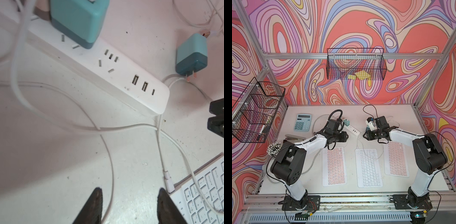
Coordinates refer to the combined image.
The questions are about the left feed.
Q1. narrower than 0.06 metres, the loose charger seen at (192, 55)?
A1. Yes

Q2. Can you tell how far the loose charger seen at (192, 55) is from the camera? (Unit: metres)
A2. 0.205 metres

